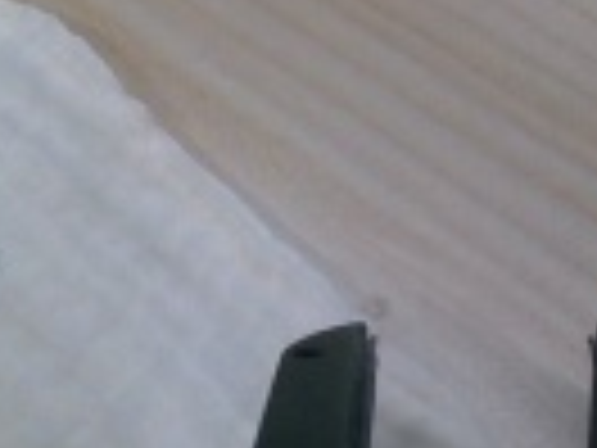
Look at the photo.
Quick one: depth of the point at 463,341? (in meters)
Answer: Approximately 0.124 meters.
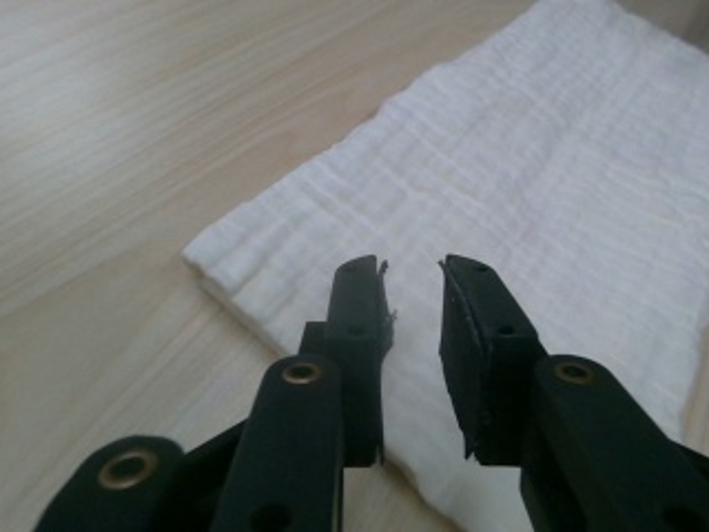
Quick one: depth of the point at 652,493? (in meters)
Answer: Approximately 0.049 meters.
